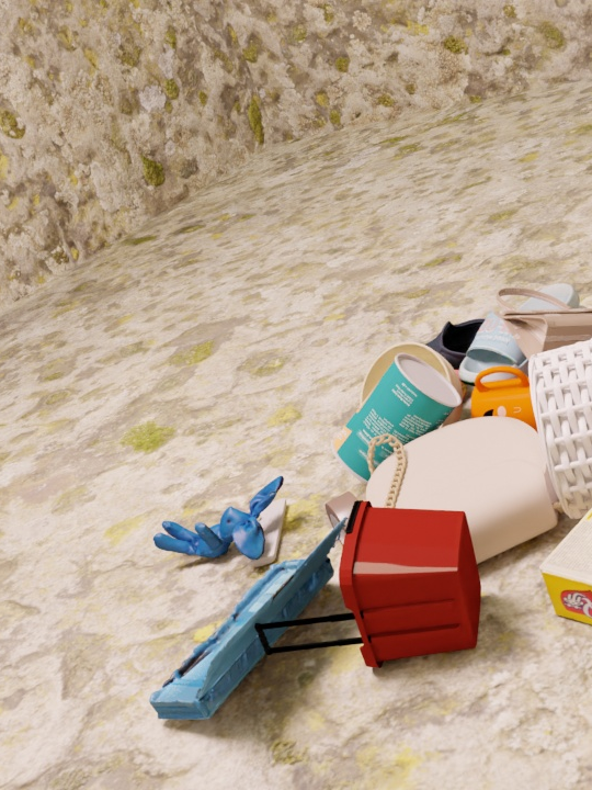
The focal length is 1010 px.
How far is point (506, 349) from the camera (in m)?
1.369
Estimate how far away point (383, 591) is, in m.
0.931
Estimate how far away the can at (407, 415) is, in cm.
126.5
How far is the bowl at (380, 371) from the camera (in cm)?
135.6
